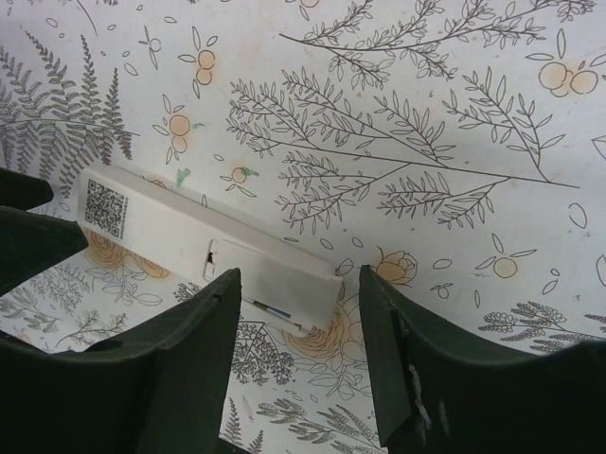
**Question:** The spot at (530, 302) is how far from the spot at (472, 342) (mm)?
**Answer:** 102

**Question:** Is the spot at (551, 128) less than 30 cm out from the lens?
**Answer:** Yes

